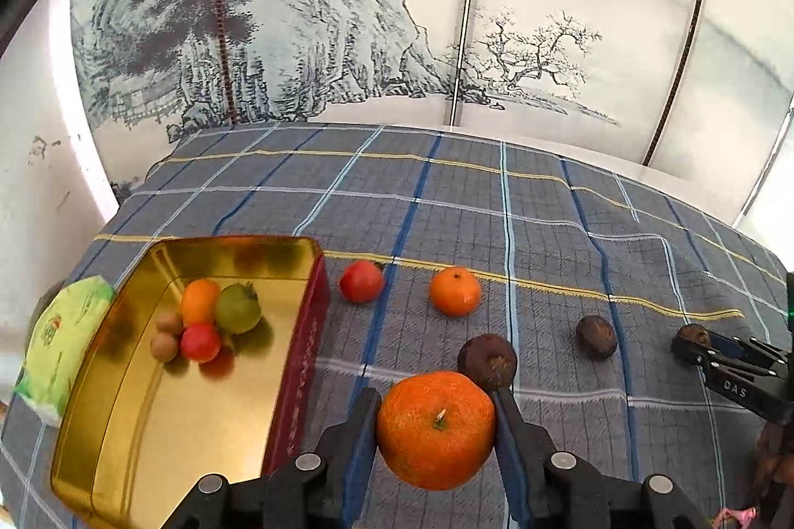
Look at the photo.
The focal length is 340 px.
Prompt: Sweeping a sheet leftward across the whole view, which ends up covered last: the red tomato at [361, 283] or the green fruit at [239, 311]?
Response: the green fruit

Prompt: If x increases rightward in the image, is the image x of the green fruit at [239, 311] minus the image x of the red tomato at [361, 283] negative or positive?
Response: negative

